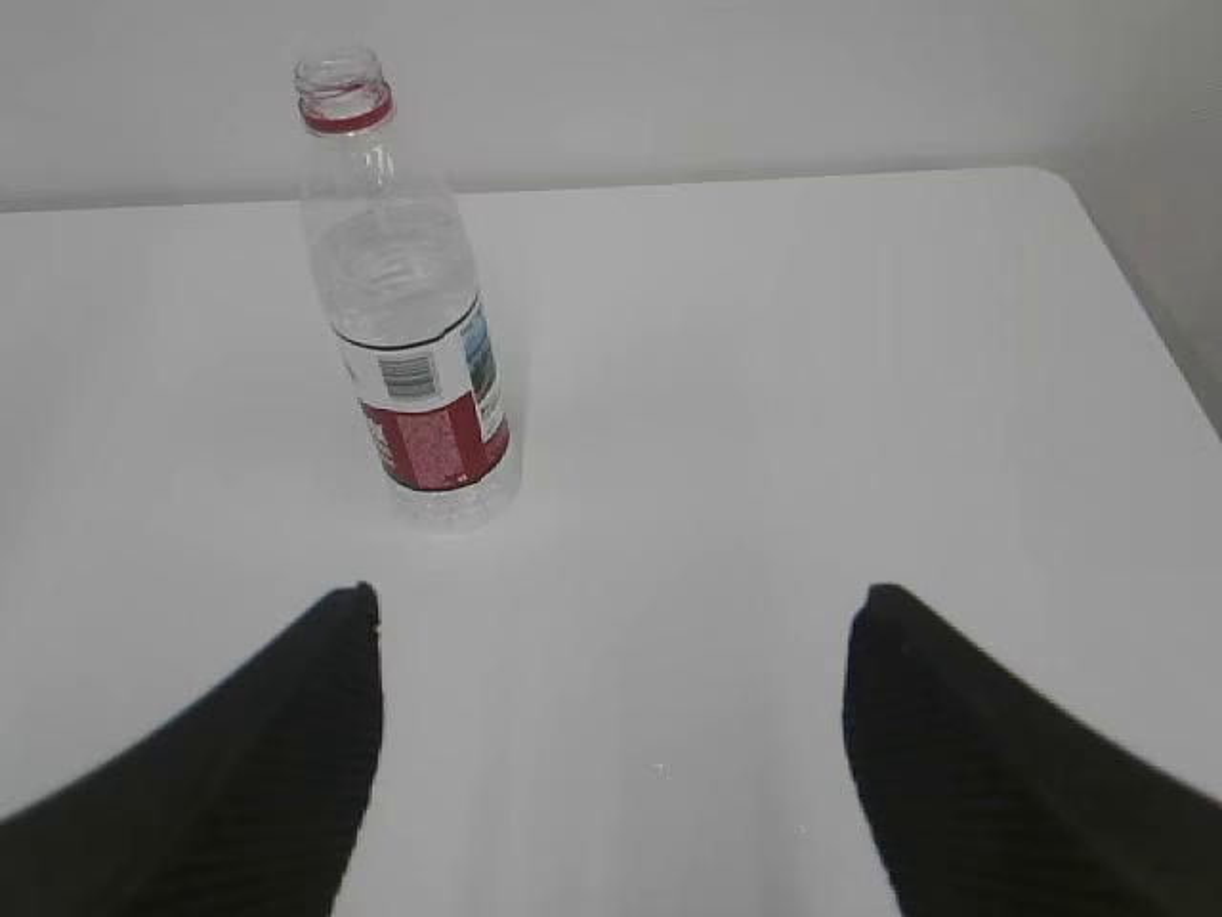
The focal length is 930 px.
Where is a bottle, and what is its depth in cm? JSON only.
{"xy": [392, 262], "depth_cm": 34.9}
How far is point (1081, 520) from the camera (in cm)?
43.7
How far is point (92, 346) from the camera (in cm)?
55.8
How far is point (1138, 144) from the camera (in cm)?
64.4
